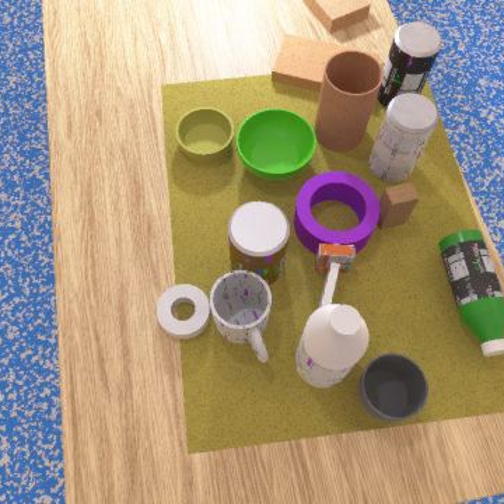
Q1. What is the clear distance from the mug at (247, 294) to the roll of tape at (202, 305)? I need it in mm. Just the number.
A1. 6

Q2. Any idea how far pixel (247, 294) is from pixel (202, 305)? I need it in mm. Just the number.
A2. 62

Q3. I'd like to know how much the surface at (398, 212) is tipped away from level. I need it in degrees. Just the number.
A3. 90

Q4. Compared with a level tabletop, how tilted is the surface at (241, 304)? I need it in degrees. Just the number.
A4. 0

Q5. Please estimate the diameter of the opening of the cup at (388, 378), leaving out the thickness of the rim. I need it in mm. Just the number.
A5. 70

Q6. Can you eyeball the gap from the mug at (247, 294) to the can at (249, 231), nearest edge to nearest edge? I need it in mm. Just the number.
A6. 7

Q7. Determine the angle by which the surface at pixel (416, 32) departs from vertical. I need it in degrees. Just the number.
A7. 90

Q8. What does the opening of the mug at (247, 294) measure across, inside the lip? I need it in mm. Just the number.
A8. 65

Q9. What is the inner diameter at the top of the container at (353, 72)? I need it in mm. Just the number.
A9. 74

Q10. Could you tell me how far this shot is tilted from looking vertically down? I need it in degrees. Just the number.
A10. 25

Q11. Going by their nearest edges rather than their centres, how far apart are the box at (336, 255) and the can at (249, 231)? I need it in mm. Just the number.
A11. 42

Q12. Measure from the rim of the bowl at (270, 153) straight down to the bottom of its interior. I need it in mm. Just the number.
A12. 41

